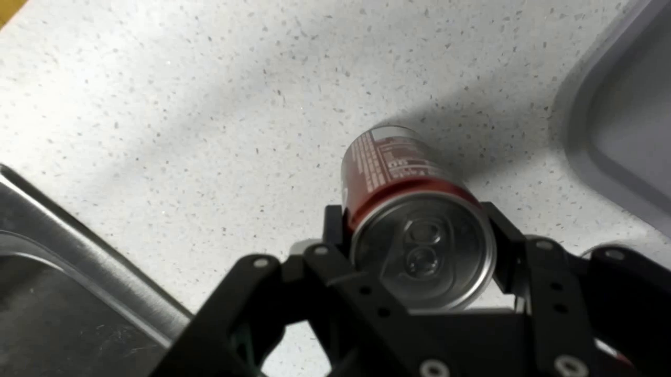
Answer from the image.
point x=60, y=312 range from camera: 46.4 cm
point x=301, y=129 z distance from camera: 23.5 cm
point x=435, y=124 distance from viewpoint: 23.5 cm
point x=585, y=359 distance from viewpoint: 7.0 cm
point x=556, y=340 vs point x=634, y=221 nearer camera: Point x=556, y=340
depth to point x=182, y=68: 21.9 cm
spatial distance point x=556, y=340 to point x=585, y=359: 0.6 cm
